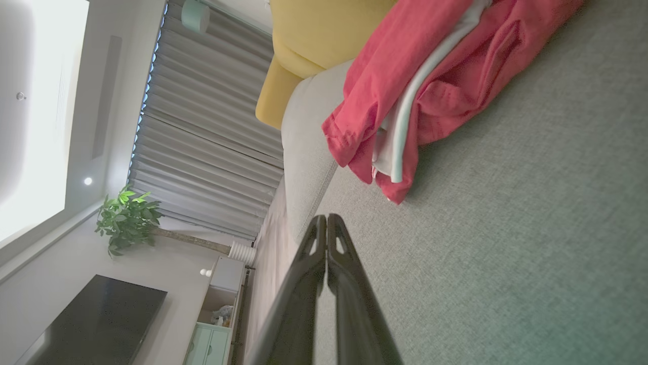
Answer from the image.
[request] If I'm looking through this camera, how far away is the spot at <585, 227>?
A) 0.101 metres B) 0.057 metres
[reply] A
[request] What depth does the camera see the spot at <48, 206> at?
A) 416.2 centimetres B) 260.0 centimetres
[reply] B
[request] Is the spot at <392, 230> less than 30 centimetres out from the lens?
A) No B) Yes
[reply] B
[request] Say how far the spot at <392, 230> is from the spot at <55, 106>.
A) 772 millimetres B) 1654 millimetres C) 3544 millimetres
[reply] C
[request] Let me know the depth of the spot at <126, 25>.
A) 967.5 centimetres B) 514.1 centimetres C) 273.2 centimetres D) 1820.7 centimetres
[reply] C
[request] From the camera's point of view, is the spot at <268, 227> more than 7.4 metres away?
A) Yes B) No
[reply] B
